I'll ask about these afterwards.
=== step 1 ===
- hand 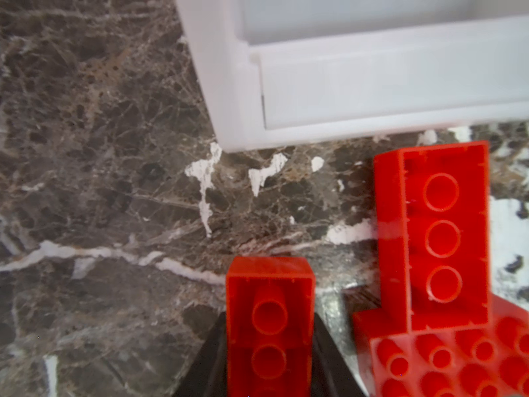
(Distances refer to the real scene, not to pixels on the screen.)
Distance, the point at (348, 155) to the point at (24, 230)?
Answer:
153 millimeters.
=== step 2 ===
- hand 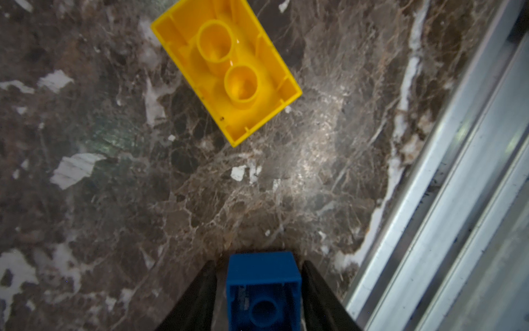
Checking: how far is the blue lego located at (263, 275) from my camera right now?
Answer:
80 millimeters.
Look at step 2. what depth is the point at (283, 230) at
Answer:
100 millimeters.
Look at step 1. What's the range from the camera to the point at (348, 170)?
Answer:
102 millimeters.
